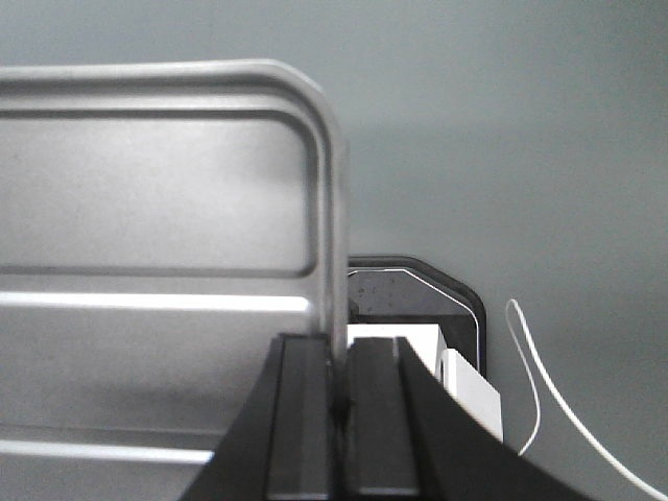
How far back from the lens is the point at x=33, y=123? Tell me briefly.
Estimated at 0.139 m.

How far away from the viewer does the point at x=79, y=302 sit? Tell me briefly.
Close to 0.151 m.

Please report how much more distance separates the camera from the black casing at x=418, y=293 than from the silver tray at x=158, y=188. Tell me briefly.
0.821 m farther.

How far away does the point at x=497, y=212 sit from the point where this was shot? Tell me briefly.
Maybe 1.006 m.

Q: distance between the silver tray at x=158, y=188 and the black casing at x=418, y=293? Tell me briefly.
My estimate is 0.856 m.

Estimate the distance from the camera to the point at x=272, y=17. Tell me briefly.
I'd estimate 1.036 m.

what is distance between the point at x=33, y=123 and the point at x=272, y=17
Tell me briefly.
My estimate is 0.985 m.

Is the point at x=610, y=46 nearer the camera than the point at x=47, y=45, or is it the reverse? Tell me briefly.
It looks like the point at x=610, y=46 is nearer.

